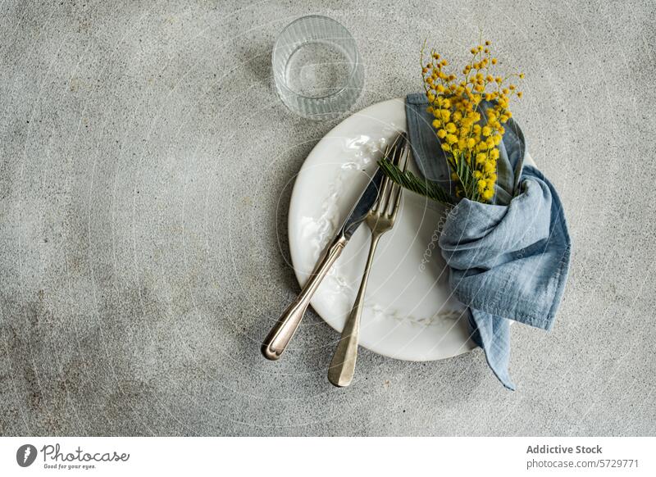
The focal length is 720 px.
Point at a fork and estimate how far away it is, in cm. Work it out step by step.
Position in the image: (377, 227)
Edges: (335, 384), (404, 136)
Apparent size = sqrt((404 - 335)^2 + (384 - 136)^2) = 257 px
True size ≈ 20.0 cm
Distance from the camera = focal length * true size / apparent size = 720 * 20.0 / 257 = 56.0 cm
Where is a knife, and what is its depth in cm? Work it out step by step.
Position in the image: (322, 269)
Edges: (266, 357), (401, 136)
Apparent size = sqrt((401 - 266)^2 + (357 - 136)^2) = 259 px
True size ≈ 19.7 cm
Distance from the camera = focal length * true size / apparent size = 720 * 19.7 / 259 = 54.8 cm
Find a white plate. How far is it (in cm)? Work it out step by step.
Position in the image: (399, 252)
Edges: (328, 134), (424, 360)
Apparent size = sqrt((424 - 328)^2 + (360 - 134)^2) = 246 px
True size ≈ 19.2 cm
Distance from the camera = focal length * true size / apparent size = 720 * 19.2 / 246 = 56.2 cm
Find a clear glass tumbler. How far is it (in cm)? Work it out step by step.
Position in the image: (317, 67)
Edges: (304, 16), (330, 118)
Apparent size = sqrt((330 - 304)^2 + (118 - 16)^2) = 105 px
True size ≈ 8.7 cm
Distance from the camera = focal length * true size / apparent size = 720 * 8.7 / 105 = 59.7 cm
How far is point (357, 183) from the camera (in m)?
0.564
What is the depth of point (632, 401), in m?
0.597
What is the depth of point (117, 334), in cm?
58.6
